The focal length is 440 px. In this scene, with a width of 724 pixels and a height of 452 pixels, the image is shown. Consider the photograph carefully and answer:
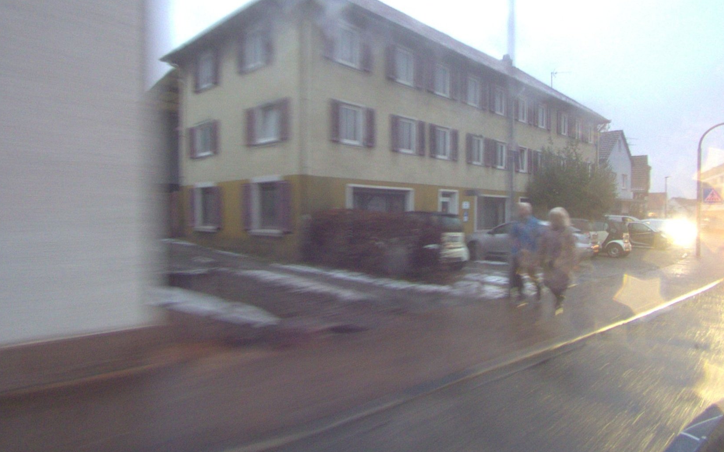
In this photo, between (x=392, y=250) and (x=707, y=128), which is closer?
(x=392, y=250)

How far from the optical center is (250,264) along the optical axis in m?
11.5

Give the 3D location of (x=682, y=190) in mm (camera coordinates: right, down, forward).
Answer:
(15697, -1674, 22213)

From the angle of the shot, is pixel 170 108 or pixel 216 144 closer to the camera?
pixel 170 108

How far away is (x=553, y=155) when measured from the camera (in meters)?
22.1

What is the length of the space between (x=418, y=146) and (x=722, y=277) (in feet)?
31.5

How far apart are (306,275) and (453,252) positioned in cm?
382

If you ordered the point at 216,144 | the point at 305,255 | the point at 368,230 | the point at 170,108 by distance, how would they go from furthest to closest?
the point at 216,144
the point at 305,255
the point at 368,230
the point at 170,108

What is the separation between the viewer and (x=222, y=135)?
1524cm

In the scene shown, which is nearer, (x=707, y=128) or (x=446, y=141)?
(x=446, y=141)

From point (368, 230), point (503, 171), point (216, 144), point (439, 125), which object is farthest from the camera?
point (503, 171)

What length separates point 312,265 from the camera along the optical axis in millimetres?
11556

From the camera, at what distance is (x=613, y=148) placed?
36.7 metres

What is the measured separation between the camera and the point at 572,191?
69.7ft

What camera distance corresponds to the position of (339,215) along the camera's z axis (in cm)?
1131

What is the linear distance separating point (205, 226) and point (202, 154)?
2.66 m

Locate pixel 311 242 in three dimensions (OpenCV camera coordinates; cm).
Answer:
(-140, 45, 1199)

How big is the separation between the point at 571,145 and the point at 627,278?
17060 mm

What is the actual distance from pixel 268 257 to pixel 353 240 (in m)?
3.08

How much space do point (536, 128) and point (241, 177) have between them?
52.3 feet

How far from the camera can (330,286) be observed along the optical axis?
8987 mm

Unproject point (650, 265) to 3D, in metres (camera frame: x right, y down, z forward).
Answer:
(9.72, 1.27, 15.26)

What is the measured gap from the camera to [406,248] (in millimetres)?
9666
